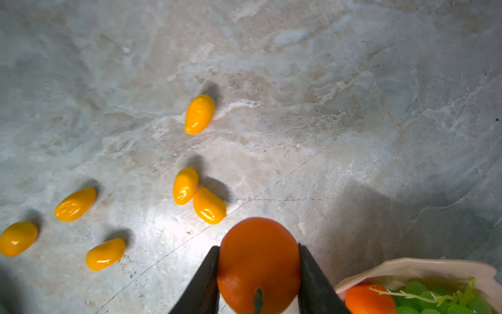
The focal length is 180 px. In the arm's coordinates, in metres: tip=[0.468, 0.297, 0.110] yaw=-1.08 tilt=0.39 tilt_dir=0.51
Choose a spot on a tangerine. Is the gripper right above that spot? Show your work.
Tangerine: at (258, 258)
Where the gripper would land: (256, 255)
Error right in the image ≈ 0.002 m
Error up in the image ≈ 0.010 m
Image right, in the arm's axes = (cos(yaw), sin(yaw)) = (cos(-1.08), sin(-1.08)) = (0.471, -0.882)
Image up, in the arm's axes = (-sin(yaw), cos(yaw)) = (0.882, 0.471)
Move = error right × image right + error up × image up = 0.002 × (0.471, -0.882) + 0.010 × (0.882, 0.471) = (0.010, 0.003) m
Target = tip + move = (0.468, 0.297) + (0.010, 0.003) = (0.478, 0.300) m
Length of the move = √(0.010² + 0.003²) = 0.010 m
Lined up (within 0.02 m)? 0.010 < 0.02, so yes
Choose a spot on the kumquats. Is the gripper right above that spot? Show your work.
Kumquats: at (199, 114)
Where the gripper would land: (256, 255)
Error right in the image ≈ -0.054 m
Error up in the image ≈ 0.081 m
Image right, in the arm's axes = (cos(yaw), sin(yaw)) = (cos(-1.08), sin(-1.08)) = (0.471, -0.882)
Image up, in the arm's axes = (-sin(yaw), cos(yaw)) = (0.882, 0.471)
Move = error right × image right + error up × image up = -0.054 × (0.471, -0.882) + 0.081 × (0.882, 0.471) = (0.046, 0.086) m
Target = tip + move = (0.468, 0.297) + (0.046, 0.086) = (0.514, 0.383) m
Length of the move = √(0.046² + 0.086²) = 0.098 m
Lined up (within 0.02 m)? 0.098 ≥ 0.02, so no
